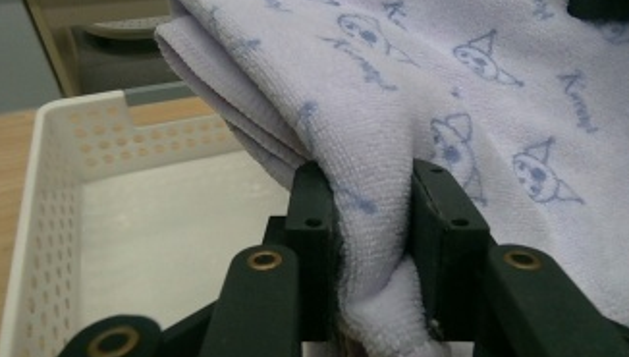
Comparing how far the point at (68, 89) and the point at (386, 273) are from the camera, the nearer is the point at (386, 273).
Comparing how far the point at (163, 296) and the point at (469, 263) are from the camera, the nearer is the point at (469, 263).
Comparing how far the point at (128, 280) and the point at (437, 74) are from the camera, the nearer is the point at (437, 74).
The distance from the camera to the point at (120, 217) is 364 mm.
